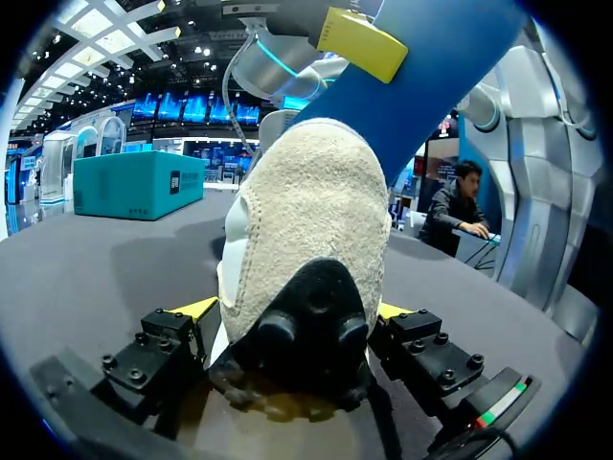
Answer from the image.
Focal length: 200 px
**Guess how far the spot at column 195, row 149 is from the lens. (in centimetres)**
483.3

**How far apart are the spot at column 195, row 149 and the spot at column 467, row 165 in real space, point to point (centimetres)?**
590.2

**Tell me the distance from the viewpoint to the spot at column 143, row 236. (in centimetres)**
24.8

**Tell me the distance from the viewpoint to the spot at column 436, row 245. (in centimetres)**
126.0

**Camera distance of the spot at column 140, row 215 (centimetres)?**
31.6

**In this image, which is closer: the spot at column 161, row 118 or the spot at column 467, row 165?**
spot at column 467, row 165

